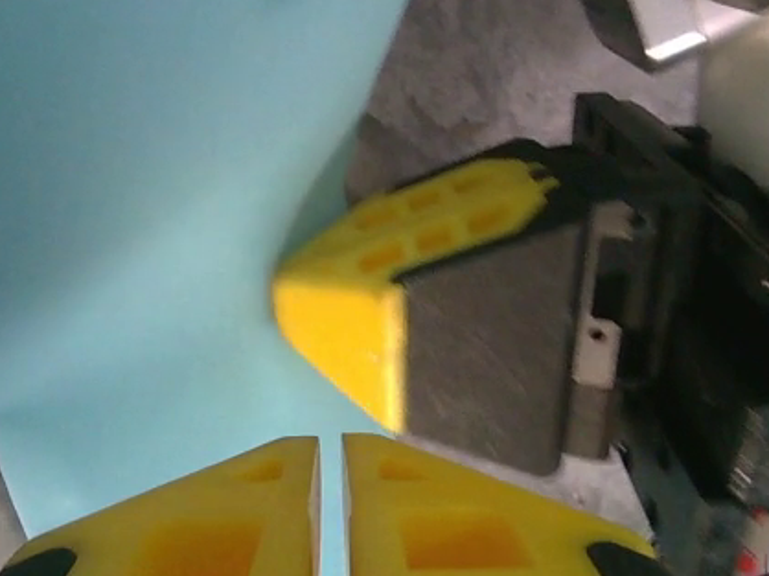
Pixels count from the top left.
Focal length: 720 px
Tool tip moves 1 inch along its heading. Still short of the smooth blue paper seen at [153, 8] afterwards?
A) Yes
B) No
A
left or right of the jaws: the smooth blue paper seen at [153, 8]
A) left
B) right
A
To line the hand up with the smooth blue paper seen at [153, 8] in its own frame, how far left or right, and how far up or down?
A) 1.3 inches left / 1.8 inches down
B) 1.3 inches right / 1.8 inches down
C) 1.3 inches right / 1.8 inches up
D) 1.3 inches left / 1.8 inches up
D
